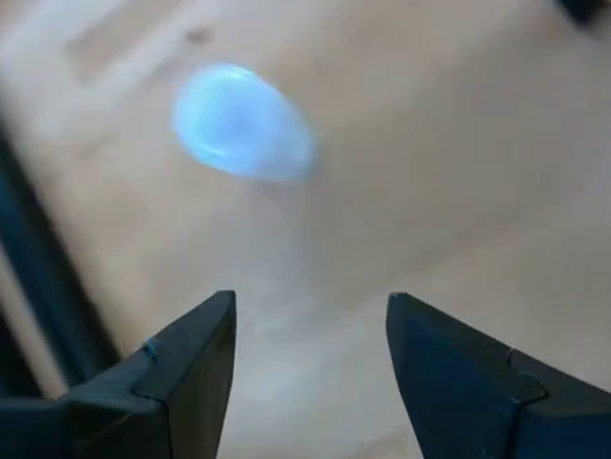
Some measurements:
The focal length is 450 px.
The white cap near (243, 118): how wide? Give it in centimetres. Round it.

4 centimeters

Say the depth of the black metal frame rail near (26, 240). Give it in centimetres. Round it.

22 centimeters

